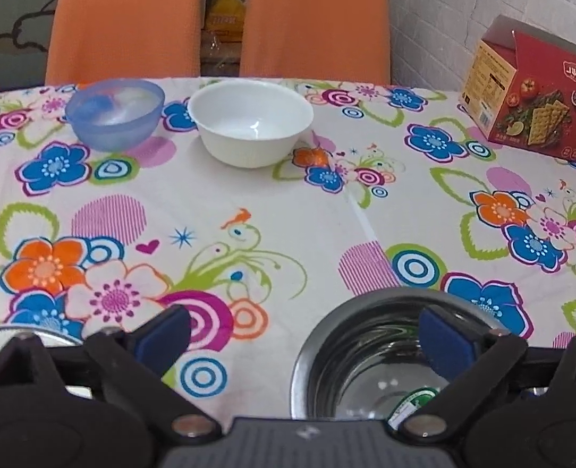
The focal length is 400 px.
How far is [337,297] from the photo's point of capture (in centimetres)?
27.2

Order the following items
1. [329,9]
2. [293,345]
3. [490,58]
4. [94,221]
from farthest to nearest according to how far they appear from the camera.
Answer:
[329,9] > [490,58] > [94,221] > [293,345]

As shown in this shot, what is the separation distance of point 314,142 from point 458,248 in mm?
183

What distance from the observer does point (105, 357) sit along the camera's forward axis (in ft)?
0.28

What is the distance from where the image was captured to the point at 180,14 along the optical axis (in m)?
0.74

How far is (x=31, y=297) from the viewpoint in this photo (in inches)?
9.08

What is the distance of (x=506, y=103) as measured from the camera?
16.97 inches

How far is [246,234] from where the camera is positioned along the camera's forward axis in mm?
302

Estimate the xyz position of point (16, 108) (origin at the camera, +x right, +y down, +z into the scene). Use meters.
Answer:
(-0.342, -0.149, 0.390)

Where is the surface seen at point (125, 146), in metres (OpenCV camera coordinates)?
(-0.151, -0.078, 0.337)

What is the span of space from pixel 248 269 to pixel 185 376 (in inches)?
3.58

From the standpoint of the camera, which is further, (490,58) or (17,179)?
(490,58)

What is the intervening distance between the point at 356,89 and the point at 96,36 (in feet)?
2.03

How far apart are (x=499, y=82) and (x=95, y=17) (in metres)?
0.81

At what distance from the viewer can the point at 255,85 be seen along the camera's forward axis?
0.39 meters

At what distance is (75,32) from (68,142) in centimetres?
57.0

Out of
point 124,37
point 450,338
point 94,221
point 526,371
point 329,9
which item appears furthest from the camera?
point 329,9

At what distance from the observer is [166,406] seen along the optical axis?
0.07 metres

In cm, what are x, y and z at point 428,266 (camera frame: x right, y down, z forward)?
(11.1, 2.7, 30.1)

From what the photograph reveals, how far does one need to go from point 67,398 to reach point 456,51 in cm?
101.4

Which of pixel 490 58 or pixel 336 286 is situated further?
pixel 490 58

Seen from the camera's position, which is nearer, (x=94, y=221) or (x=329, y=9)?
(x=94, y=221)

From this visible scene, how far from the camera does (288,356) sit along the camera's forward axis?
23.4 centimetres
